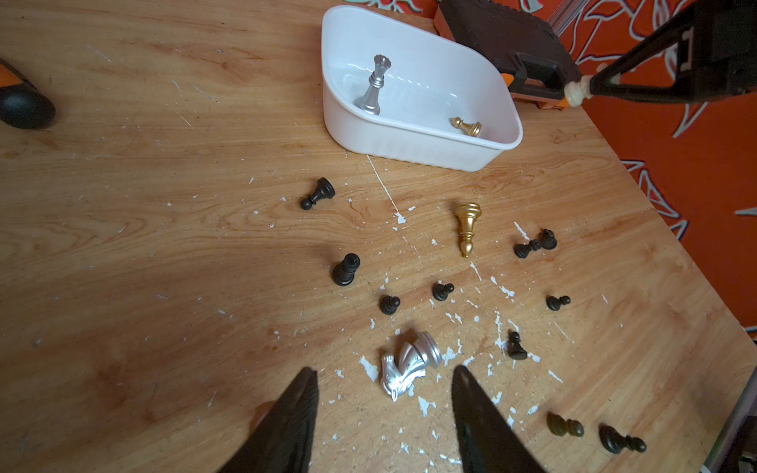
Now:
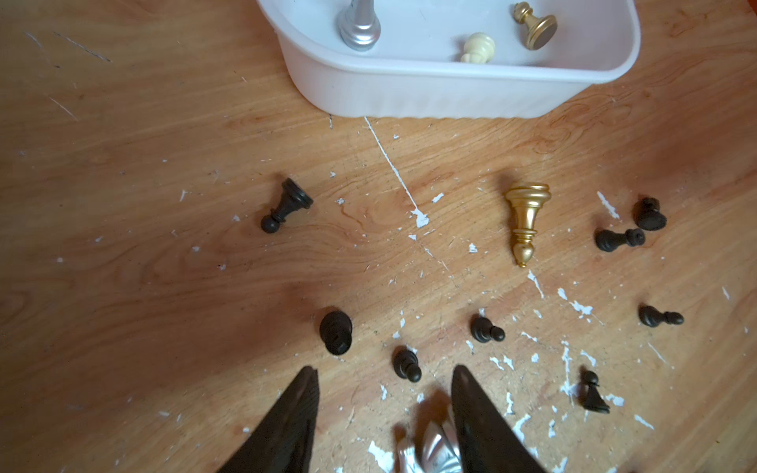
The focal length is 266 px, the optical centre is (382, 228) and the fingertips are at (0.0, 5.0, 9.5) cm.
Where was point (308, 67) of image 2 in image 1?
[343, 117]
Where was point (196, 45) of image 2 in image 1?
[270, 102]
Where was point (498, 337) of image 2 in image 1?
[451, 300]
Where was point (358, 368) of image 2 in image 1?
[356, 304]
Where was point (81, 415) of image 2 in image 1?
[166, 303]
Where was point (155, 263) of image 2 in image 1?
[229, 217]
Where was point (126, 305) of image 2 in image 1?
[206, 238]
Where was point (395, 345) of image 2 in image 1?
[381, 293]
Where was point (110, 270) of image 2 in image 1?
[200, 215]
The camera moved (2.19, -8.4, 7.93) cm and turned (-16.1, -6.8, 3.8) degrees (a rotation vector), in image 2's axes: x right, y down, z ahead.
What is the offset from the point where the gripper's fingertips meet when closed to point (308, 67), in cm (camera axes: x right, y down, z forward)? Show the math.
Match in image 1: (343, 117)
Lens distortion: small
Without the rotation = (343, 117) rotated by (16.1, 6.8, -3.8) degrees = (360, 19)
Disparity in x = 360 - 308 = 52 px
Pixels from centre = 360 - 382 = -22 px
Depth = (focal length · move right - pixels from centre · move ahead) / disparity = (266 · 2.19 - (-22) · 7.93) / 52 = (582.54 - (-174.46)) / 52 = 757 / 52 = 14.6 cm
Right of the camera ≈ -4.1 cm
Down from the camera ≈ -8.3 cm
Offset = (right, down, depth) - fingertips = (-4.1, -8.3, 14.6) - (0.0, 5.0, 9.5) = (-4.1, -13.3, 5.1) cm
Is that point where the fingertips would close? no
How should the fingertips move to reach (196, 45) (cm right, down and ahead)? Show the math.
Match in image 1: (270, 102)
Lens distortion: small
Without the rotation = (270, 102) rotated by (16.1, 6.8, -3.8) degrees = (276, 12)
Disparity in x = 276 - 196 = 80 px
Pixels from centre = 276 - 382 = -106 px
Depth = (focal length · move right - pixels from centre · move ahead) / disparity = (266 · 2.19 - (-106) · 7.93) / 80 = (582.54 - (-840.58)) / 80 = 1423.12 / 80 = 17.8 cm
Right of the camera ≈ -12.5 cm
Down from the camera ≈ -11.6 cm
Offset = (right, down, depth) - fingertips = (-12.5, -11.6, 17.8) - (0.0, 5.0, 9.5) = (-12.5, -16.6, 8.3) cm
Is that point where the fingertips would close? no
